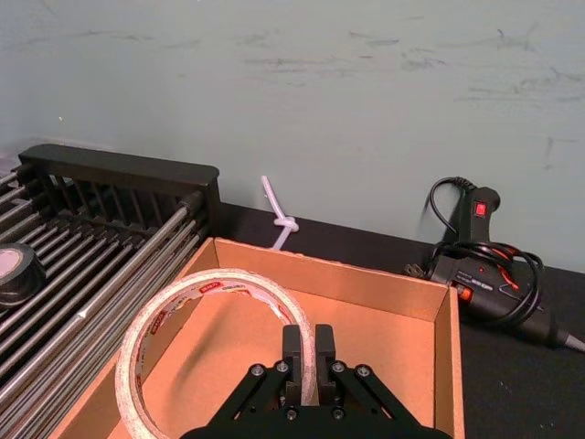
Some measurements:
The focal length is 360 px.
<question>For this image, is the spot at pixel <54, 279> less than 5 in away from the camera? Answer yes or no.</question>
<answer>No.</answer>
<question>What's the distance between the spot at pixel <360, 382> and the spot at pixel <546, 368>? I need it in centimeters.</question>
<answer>It's about 18.4 cm.</answer>
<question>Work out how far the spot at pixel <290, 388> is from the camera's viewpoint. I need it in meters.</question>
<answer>About 0.148 m.</answer>
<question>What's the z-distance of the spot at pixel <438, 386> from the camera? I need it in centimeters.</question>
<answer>22.6 cm, roughly.</answer>
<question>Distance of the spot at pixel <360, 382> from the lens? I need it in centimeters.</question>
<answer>Roughly 14.6 cm from the viewpoint.</answer>
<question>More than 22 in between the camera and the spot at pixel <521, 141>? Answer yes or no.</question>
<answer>No.</answer>
